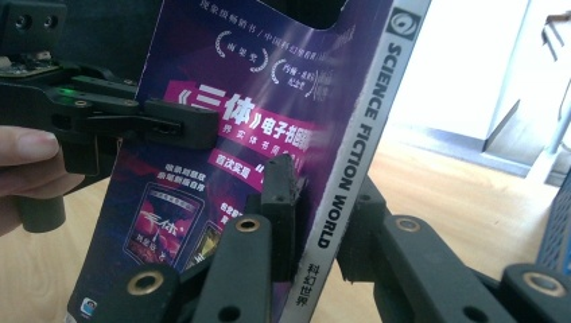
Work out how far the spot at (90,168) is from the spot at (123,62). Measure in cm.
They're about 109.7 cm apart.

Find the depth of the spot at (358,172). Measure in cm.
Its depth is about 6.5 cm.

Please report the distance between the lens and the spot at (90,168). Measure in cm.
Roughly 15.9 cm.

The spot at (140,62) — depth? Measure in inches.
Maybe 43.6 in.

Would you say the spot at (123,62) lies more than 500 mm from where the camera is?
Yes

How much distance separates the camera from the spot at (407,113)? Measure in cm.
The camera is 186.0 cm from the spot at (407,113).

